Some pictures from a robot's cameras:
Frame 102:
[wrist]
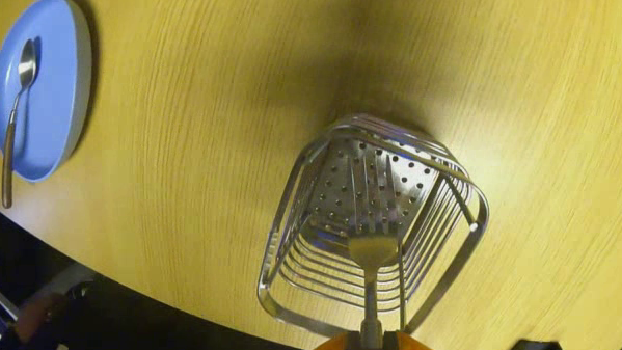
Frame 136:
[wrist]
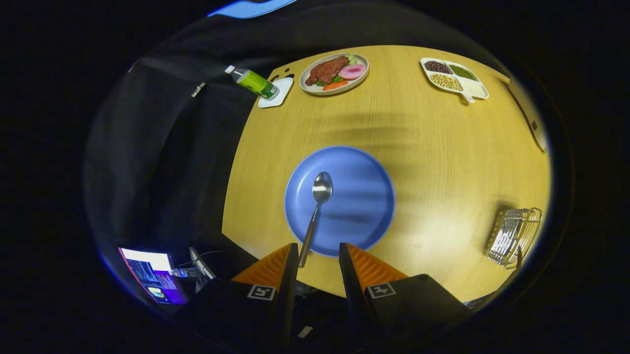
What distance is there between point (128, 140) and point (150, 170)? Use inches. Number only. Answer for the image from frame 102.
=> 1.4
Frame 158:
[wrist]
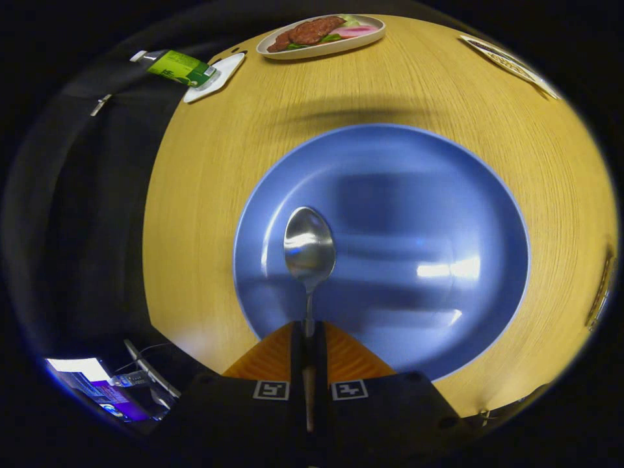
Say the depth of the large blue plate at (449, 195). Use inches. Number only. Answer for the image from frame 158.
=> 4.7
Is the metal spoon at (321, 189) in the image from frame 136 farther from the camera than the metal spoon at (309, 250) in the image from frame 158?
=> Yes.
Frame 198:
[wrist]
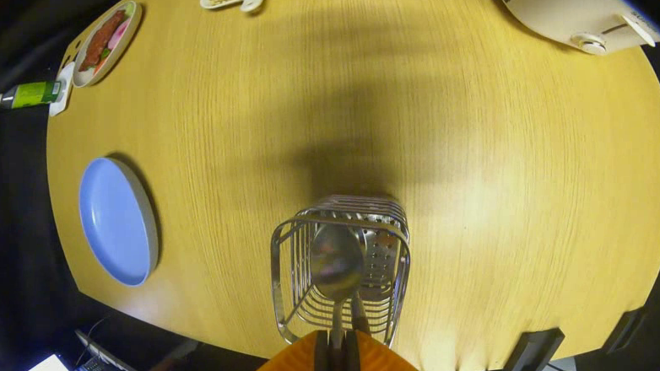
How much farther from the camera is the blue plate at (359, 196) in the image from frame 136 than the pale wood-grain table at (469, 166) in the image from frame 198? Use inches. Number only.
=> 2.5
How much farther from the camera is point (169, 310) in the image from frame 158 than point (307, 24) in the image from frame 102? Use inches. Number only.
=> 3.3
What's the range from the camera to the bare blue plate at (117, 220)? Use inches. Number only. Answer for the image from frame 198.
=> 12.8
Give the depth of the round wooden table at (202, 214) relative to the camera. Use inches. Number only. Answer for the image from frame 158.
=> 9.3
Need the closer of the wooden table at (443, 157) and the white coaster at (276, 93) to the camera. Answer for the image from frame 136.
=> wooden table
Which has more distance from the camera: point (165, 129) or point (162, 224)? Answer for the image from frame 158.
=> point (165, 129)
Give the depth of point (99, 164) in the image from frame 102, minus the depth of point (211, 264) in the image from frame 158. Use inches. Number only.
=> 1.6
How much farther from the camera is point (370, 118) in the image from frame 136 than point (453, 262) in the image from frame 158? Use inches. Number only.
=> 6.7
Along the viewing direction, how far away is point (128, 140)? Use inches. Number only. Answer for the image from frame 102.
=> 9.9
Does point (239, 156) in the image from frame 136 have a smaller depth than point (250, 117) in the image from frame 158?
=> No.
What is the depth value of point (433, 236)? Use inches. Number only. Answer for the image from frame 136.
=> 7.7
